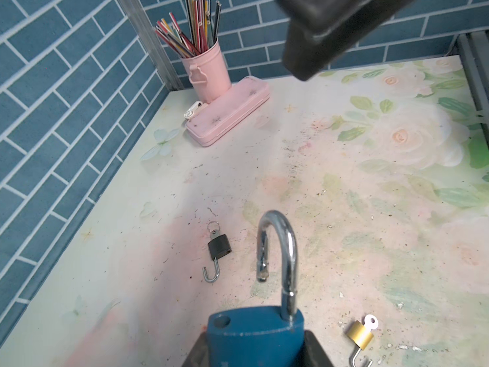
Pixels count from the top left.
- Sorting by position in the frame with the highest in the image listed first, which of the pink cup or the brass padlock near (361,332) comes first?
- the pink cup
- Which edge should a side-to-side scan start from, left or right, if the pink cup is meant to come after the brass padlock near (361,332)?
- right
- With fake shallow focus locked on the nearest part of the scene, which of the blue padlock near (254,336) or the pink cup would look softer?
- the pink cup
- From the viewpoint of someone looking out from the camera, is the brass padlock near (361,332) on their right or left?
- right
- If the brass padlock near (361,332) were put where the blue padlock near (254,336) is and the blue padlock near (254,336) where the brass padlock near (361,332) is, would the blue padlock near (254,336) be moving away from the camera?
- yes
